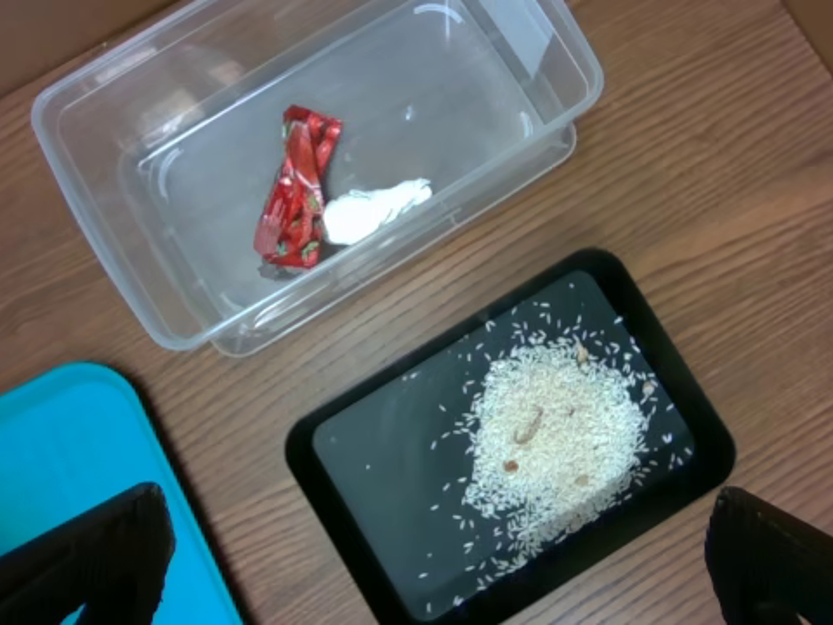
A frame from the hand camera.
Prompt: How far are the fingers' ends from the red wrapper located at (288, 233), in cm? Return JSON.
Response: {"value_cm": 33.2}

Prompt: How far laterally do the gripper fingers have to travel to be aligned with the black tray located at (368, 467), in cm? Return JSON. Use signs: + is right.
Response: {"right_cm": -5.2}

Prompt: Tool tip moves 60 cm along its heading. Still short of the black tray located at (368, 467) afterwards? Return JSON.
Response: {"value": false}

